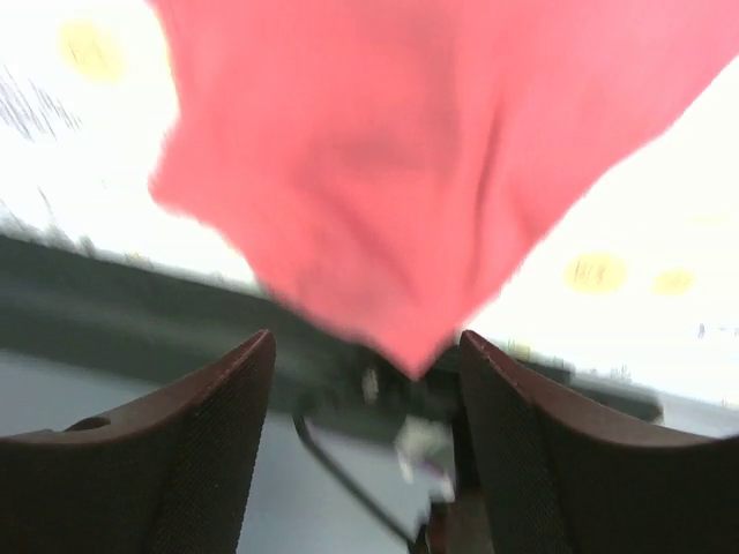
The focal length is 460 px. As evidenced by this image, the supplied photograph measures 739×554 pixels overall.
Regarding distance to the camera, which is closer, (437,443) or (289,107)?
(289,107)

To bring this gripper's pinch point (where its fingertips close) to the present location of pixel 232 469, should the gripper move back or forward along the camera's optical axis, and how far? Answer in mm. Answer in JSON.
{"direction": "back", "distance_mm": 46}

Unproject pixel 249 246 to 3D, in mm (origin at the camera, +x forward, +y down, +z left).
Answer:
(247, -20, 65)

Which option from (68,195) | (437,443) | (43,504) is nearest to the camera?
(43,504)

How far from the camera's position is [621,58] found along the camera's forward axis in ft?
0.571

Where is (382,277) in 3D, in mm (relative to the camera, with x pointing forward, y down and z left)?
(251, -3, -7)

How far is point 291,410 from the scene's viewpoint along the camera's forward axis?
333 mm

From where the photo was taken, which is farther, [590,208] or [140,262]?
[140,262]

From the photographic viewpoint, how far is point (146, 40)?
0.618 ft

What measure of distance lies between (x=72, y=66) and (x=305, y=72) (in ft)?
0.344

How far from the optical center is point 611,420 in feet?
0.253

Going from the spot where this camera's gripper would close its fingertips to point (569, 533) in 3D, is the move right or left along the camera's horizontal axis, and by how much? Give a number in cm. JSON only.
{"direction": "right", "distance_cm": 3.1}

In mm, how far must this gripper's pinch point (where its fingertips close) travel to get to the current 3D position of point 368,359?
143

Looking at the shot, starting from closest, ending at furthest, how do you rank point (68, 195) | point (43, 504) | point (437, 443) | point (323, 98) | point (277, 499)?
point (43, 504) < point (323, 98) < point (68, 195) < point (437, 443) < point (277, 499)

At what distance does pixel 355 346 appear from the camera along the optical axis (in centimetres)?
28.6

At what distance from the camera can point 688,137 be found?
7.44 inches

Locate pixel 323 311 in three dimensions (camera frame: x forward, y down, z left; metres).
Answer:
(0.270, 0.017, 0.027)

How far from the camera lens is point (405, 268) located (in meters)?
0.245

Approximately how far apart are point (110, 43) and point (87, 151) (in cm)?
5.7

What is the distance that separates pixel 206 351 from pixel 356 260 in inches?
5.17

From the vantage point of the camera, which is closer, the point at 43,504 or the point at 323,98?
the point at 43,504

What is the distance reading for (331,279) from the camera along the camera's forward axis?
255 millimetres

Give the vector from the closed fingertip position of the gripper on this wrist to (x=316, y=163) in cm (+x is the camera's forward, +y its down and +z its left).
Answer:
(6.5, -7.5, 2.4)

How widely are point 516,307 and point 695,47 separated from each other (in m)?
0.139

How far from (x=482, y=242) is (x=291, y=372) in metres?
0.156

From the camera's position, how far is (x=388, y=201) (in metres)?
0.222

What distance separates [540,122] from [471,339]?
0.364 feet
